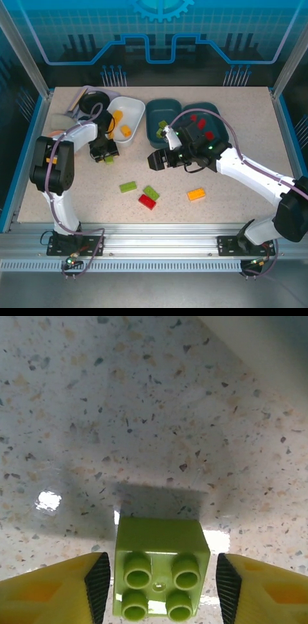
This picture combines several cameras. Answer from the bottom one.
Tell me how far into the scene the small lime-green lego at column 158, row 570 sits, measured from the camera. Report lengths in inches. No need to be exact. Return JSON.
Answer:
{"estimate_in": 3}
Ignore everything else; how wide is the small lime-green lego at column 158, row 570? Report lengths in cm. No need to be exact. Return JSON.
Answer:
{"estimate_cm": 3}
